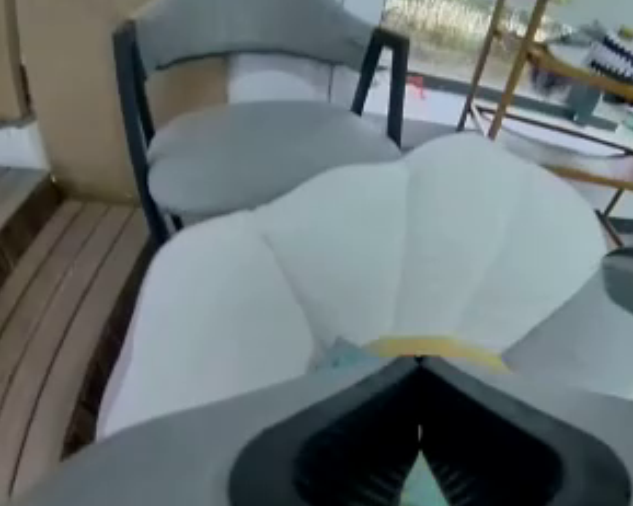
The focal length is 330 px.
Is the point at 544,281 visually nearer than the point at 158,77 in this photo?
Yes

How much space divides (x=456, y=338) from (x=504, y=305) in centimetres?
11.5

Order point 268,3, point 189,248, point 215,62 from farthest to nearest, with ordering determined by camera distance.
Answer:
point 215,62 → point 268,3 → point 189,248

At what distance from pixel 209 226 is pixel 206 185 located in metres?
0.066

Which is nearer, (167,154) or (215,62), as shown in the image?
(167,154)

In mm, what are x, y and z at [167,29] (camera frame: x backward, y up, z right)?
(-549, 402, -308)

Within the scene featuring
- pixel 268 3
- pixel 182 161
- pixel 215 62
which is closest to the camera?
pixel 182 161

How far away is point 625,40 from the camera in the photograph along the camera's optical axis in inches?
16.23

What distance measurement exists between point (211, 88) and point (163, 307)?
63.2 cm

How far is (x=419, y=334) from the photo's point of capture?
60.2 centimetres

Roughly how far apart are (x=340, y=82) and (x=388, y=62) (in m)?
0.350

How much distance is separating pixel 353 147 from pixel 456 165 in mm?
187

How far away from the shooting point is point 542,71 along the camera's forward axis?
0.659 metres

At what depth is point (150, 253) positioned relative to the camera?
88.5 cm

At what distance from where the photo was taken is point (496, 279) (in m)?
0.546

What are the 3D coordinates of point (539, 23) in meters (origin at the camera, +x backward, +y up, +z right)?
(-0.394, 0.402, 0.368)

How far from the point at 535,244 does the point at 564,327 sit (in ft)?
0.562

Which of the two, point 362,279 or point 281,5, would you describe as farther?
point 281,5

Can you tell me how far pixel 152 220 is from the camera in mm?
553

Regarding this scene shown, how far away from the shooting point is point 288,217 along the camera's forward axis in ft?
1.553

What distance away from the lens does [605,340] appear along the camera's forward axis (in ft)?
1.486

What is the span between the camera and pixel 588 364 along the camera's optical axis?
458 millimetres

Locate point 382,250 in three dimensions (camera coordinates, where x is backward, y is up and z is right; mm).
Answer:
(-526, 2, 104)
